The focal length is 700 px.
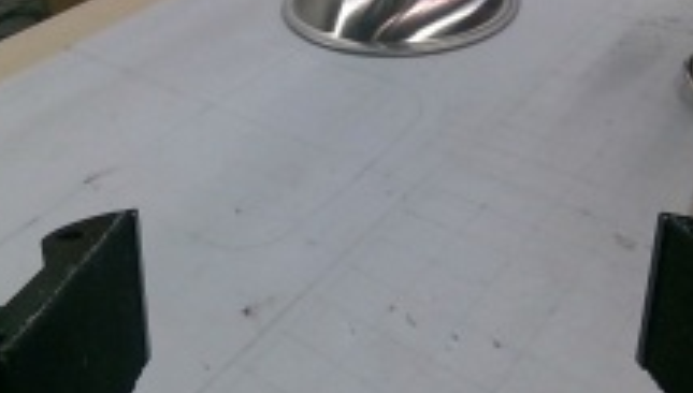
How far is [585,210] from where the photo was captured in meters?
0.290

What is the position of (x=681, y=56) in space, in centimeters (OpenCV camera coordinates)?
(17.9, -7.5, 38.0)

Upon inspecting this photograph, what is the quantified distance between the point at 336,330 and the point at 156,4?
314 millimetres

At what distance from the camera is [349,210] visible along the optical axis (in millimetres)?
298

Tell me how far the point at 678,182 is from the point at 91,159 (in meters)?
0.268

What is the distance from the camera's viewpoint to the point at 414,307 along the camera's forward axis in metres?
0.255

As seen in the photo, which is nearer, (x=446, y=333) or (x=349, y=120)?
(x=446, y=333)

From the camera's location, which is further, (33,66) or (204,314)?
(33,66)

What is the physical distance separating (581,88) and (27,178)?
0.278 meters

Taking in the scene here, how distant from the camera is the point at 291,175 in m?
0.319

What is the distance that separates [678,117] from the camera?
1.105ft

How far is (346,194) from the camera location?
0.306 meters

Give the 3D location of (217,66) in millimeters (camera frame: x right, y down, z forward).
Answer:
(-74, -75, 403)

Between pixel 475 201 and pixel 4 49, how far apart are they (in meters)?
0.320

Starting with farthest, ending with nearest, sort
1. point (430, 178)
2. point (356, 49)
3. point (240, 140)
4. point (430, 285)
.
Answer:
point (356, 49)
point (240, 140)
point (430, 178)
point (430, 285)

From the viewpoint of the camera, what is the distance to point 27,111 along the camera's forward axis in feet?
1.242

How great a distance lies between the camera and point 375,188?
0.308 metres

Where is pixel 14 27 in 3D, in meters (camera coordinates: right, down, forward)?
(-0.939, -0.478, 1.959)

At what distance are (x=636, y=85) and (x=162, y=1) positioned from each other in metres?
0.308

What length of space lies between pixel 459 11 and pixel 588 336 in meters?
0.241

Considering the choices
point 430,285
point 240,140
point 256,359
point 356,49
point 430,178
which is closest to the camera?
point 256,359

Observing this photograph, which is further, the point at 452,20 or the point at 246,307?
the point at 452,20

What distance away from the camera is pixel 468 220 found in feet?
0.947
